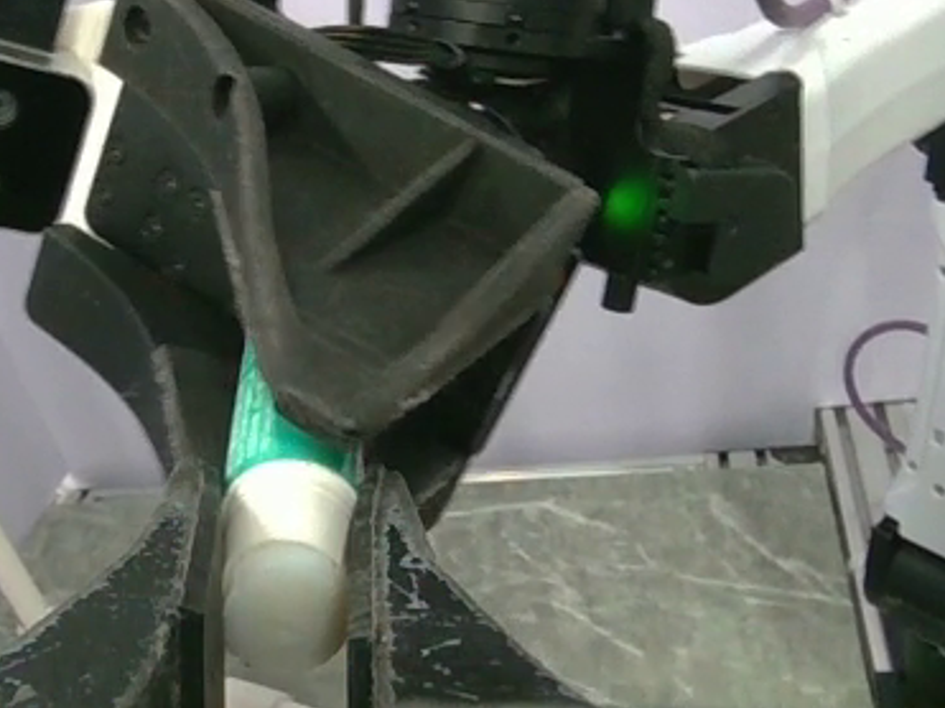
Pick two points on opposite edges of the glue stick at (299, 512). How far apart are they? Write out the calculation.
True size ~ 1.4 cm
Edge pixels: (226, 507), (350, 517)
Size in the image = sqrt((350 - 226)**2 + (517 - 507)**2) = 124 px
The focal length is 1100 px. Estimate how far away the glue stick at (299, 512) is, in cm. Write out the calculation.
Distance = focal length * true size / size in the image = 1100 * 1.4 / 124 = 12.4 cm
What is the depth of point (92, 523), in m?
1.035
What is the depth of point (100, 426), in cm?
108.4
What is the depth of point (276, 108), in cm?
19.6
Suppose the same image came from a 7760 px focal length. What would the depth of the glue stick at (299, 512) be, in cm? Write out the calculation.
Distance = focal length * true size / size in the image = 7760 * 1.4 / 124 = 87.6 cm
